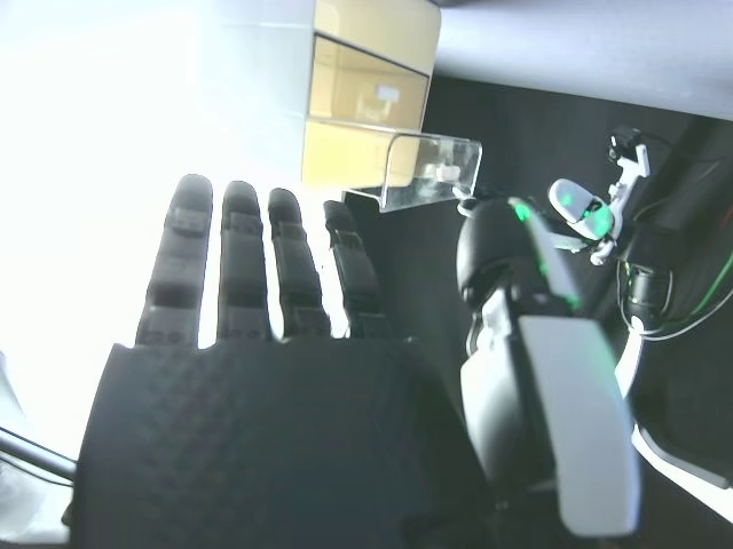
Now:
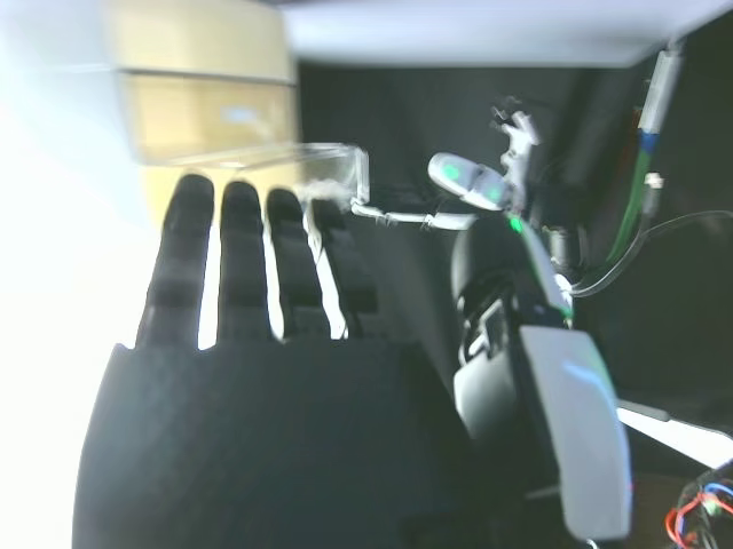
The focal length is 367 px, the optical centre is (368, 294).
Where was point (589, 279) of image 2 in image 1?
[669, 328]
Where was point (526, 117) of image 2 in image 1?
[646, 151]
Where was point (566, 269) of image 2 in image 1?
[645, 313]
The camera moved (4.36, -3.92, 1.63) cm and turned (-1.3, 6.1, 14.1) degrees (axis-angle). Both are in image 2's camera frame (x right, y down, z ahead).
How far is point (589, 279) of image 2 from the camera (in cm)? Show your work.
Same point in image 1: (669, 328)
Lens distortion: too large to triangulate
Depth by eye ≈ 55.3 cm
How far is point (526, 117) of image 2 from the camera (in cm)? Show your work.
Same point in image 1: (646, 151)
Lens distortion: too large to triangulate
Depth by eye ≈ 44.6 cm
